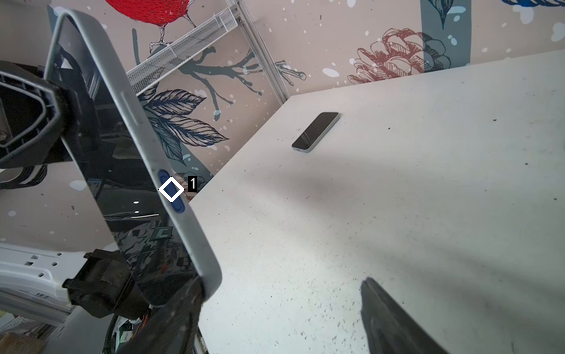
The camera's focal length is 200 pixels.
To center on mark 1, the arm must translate left.
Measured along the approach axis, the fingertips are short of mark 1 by 0.02 meters.
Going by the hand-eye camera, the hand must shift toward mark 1 up.
